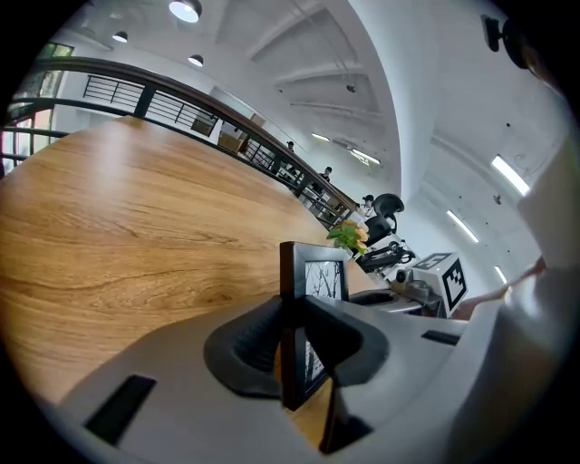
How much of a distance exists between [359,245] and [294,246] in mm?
271

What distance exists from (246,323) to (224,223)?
19.7 centimetres

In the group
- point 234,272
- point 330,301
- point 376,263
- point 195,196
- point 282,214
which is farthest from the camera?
point 376,263

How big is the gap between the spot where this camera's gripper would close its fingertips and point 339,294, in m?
0.05

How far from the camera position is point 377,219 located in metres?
0.65

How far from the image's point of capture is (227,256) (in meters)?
0.18

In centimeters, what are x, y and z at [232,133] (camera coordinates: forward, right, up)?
(443.2, -225.1, 379.1)

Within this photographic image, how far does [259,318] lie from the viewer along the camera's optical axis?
0.07m

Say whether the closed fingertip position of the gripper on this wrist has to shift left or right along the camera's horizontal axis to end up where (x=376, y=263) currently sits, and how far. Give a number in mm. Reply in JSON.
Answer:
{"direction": "right", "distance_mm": 926}

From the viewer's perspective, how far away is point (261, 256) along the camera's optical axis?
0.23 metres

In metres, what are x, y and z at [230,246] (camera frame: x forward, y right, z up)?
(0.198, -0.091, -0.023)

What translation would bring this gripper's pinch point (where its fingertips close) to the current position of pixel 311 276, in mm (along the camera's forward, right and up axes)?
(2, 10, 14)

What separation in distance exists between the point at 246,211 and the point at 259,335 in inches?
10.99

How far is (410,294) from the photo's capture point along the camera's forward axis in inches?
5.62

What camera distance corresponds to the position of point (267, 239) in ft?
0.92

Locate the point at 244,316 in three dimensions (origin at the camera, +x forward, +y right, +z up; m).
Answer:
(0.070, -0.027, -0.050)

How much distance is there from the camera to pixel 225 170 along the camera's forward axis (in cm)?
43.4

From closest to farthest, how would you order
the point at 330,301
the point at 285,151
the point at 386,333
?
the point at 386,333, the point at 330,301, the point at 285,151

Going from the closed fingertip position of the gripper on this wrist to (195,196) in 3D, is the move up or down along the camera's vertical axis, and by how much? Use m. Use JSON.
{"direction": "up", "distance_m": 0.120}

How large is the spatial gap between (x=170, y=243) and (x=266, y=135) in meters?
0.88

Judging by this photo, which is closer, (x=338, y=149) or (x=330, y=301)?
(x=330, y=301)

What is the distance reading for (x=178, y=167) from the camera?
0.26m

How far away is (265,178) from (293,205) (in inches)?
9.39

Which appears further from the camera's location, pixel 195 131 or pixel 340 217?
pixel 195 131

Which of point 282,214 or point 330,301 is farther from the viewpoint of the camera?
point 282,214

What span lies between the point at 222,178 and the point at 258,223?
196mm

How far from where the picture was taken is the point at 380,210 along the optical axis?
0.74 m
